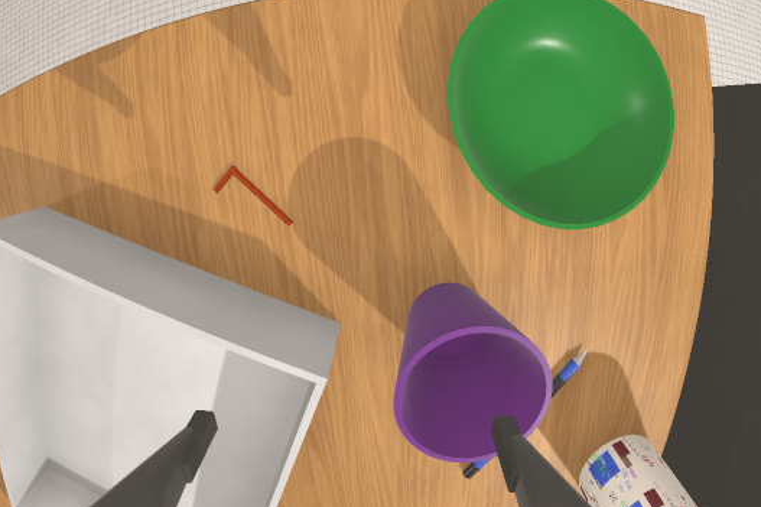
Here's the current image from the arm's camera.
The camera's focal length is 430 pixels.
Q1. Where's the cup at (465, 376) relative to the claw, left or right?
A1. It's right for the cup at (465, 376).

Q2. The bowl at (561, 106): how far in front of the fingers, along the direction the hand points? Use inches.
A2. Roughly 5.6 in ahead of the tips.

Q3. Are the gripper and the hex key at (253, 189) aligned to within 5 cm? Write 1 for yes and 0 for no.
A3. 0

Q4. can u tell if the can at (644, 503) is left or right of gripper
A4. Right, I think.

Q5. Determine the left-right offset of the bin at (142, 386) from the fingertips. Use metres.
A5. For the bin at (142, 386): 0.175 m to the left.

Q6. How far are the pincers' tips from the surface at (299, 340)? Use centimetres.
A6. About 10.8 cm from the surface at (299, 340).

